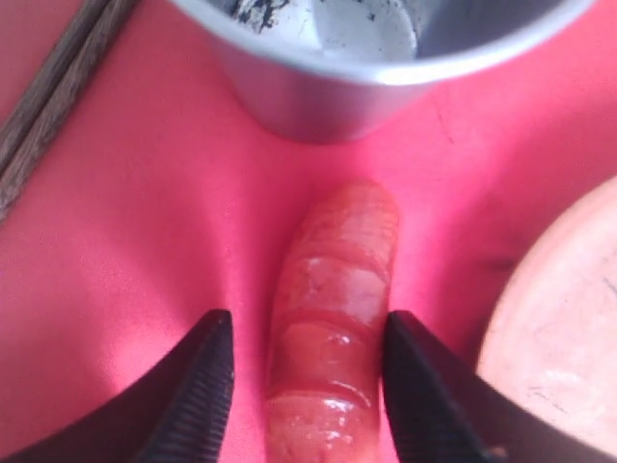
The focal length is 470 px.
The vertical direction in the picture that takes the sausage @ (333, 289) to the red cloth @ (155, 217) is up.
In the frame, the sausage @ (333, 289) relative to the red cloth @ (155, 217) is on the right.
